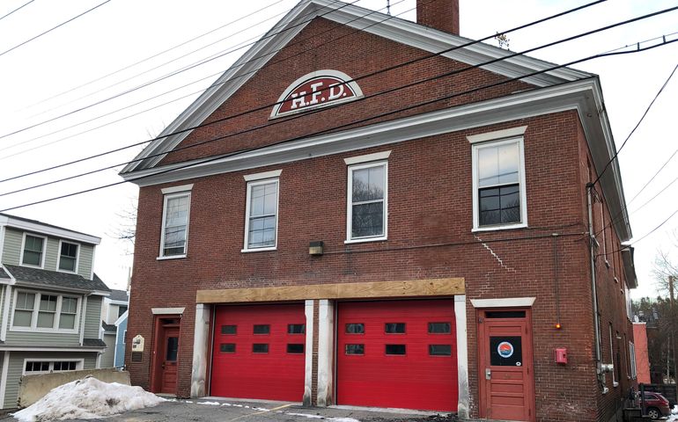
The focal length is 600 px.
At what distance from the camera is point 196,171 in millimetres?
18797

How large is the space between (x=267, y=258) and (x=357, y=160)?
3.82m

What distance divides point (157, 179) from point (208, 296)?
4.56m

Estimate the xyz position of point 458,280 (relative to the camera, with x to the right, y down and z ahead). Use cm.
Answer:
(275, 159, 1381)

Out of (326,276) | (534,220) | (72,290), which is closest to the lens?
(534,220)

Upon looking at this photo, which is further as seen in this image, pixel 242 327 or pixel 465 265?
pixel 242 327

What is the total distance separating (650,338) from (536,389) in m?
62.0

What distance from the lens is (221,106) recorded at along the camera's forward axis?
1891 cm

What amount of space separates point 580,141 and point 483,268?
3660mm

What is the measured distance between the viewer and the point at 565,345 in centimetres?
1241

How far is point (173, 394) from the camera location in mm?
17828

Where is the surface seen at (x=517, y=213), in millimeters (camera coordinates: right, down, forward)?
(4041, 50, 13570)

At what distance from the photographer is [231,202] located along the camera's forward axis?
17984 millimetres

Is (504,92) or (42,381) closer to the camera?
(504,92)

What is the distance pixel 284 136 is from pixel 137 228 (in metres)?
6.24

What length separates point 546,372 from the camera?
1249 cm

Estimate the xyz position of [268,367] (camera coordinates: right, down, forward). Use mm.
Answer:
(-1943, 4364, 16625)

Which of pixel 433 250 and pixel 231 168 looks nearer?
pixel 433 250

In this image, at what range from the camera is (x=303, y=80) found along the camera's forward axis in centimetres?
1739

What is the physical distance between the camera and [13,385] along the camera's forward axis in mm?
27609

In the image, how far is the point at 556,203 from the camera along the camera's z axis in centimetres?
1305

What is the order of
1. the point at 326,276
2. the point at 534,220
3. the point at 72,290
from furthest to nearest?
the point at 72,290, the point at 326,276, the point at 534,220

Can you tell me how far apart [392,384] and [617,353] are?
9.10m
